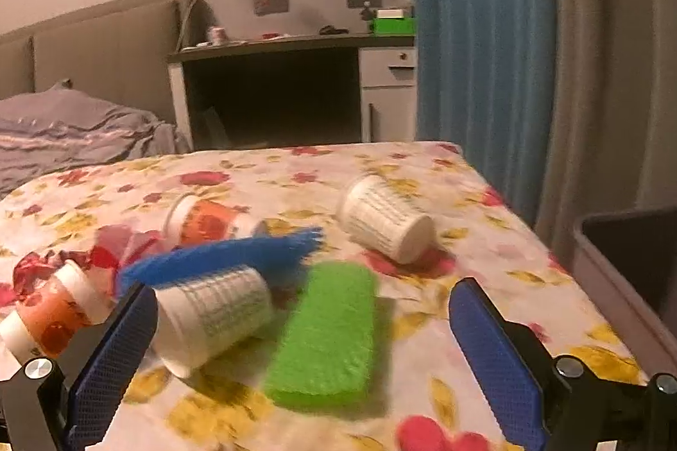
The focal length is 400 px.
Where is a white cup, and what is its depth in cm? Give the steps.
Location: (373, 215)
Edge pixels: (346, 190), (423, 253)
Apparent span = sqrt((423 - 346)^2 + (253 - 190)^2) = 99 px
True span: about 9.5 cm
Depth = focal length * true span / apparent span = 400 * 9.5 / 99 = 38.4 cm
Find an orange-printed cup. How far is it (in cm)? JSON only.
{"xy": [66, 305], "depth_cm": 23.4}
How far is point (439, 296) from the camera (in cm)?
30.8
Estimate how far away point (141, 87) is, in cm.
167.3
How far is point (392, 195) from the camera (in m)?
0.363
